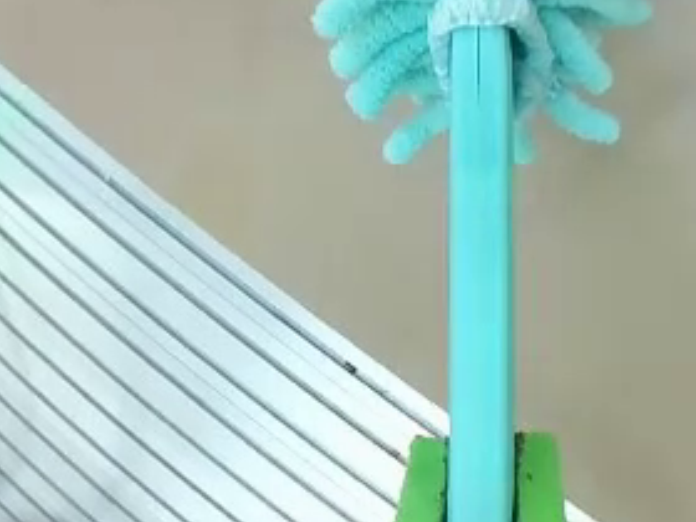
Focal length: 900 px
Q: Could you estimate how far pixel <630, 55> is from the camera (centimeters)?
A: 35.7 cm.
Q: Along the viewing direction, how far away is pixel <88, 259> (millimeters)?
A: 630 mm.
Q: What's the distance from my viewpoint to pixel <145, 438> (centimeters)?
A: 63.6 cm.
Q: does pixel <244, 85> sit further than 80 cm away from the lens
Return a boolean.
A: False
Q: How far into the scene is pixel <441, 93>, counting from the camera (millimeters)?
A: 154 mm.
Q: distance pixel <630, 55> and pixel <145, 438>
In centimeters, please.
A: 44.2 cm.
